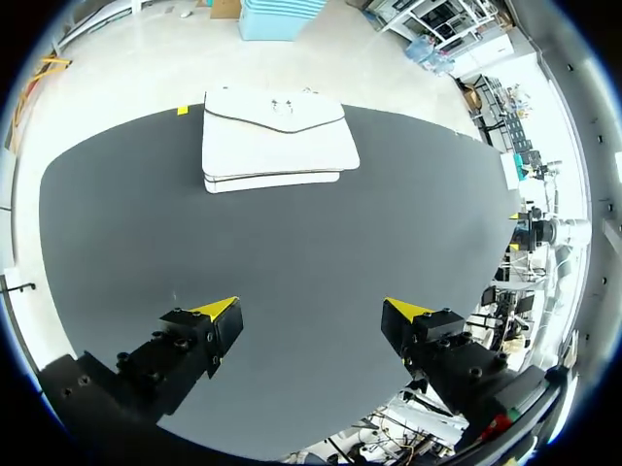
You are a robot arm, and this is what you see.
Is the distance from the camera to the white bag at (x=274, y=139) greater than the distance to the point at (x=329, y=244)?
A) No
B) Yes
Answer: A)
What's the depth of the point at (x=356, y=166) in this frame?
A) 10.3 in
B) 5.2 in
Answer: A)
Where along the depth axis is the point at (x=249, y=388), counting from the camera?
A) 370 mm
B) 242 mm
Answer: B)
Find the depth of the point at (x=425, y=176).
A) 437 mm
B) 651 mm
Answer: A)
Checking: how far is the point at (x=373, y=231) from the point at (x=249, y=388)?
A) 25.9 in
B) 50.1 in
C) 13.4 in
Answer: C)
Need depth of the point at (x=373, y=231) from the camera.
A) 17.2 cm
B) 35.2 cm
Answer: B)
